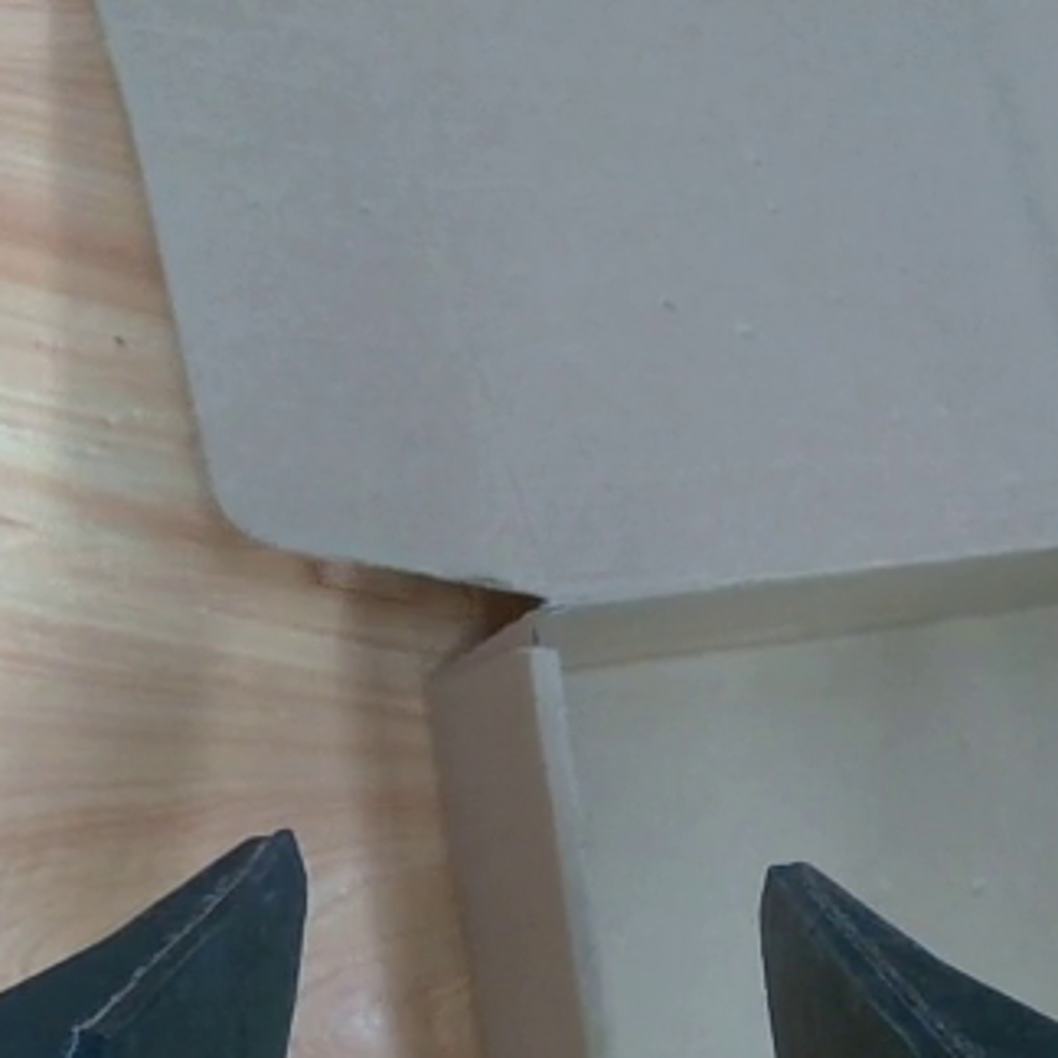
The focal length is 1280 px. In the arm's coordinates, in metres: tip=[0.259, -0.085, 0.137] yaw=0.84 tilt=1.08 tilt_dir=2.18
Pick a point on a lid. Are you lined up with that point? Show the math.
Lid: pixel (778, 246)
Spot straight below the gripper: (291, 883)
Gap right in the picture: about 0.103 m
Gap up in the picture: about 0.154 m
Picture right, in the arm's axes = (cos(yaw), sin(yaw)) = (cos(0.84), sin(0.84)) = (0.667, 0.745)
Picture up, in the arm's axes = (-sin(yaw), cos(yaw)) = (-0.745, 0.667)
Move = gap right * picture right + gap up * picture up = 0.103 * (0.667, 0.745) + 0.154 * (-0.745, 0.667) = (-0.046, 0.179) m
Goal = tip + move = (0.259, -0.085) + (-0.046, 0.179) = (0.213, 0.094) m
Length of the move = sqrt((-0.046)^2 + 0.179^2) = 0.185 m
Lined up (within 0.02 m)? 0.185 >= 0.02, so no
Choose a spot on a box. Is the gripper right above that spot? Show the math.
Box: pixel (951, 341)
Spot straight below the gripper: (291, 883)
Gap right in the picture: about 0.147 m
Gap up in the picture: about 0.136 m
Picture right, in the arm's axes = (cos(yaw), sin(yaw)) = (cos(0.84), sin(0.84)) = (0.667, 0.745)
Picture up, in the arm's axes = (-sin(yaw), cos(yaw)) = (-0.745, 0.667)
Move = gap right * picture right + gap up * picture up = 0.147 * (0.667, 0.745) + 0.136 * (-0.745, 0.667) = (-0.003, 0.200) m
Goal = tip + move = (0.259, -0.085) + (-0.003, 0.200) = (0.256, 0.115) m
Length of the move = sqrt((-0.003)^2 + 0.200^2) = 0.200 m
Lined up (within 0.02 m)? 0.200 >= 0.02, so no
